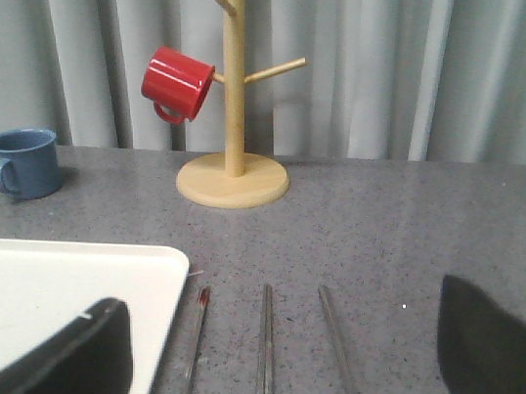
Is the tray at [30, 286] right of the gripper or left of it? To grasp the tray at [30, 286], the jaws have to slide left.
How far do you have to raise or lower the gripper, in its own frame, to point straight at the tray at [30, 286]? The up/down move of the end effector in its own frame that lines it up with the tray at [30, 286] is 160 millimeters down.
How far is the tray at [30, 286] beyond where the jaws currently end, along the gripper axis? In the gripper's forward direction, the gap from the tips to the tray at [30, 286] measures 285 millimeters.
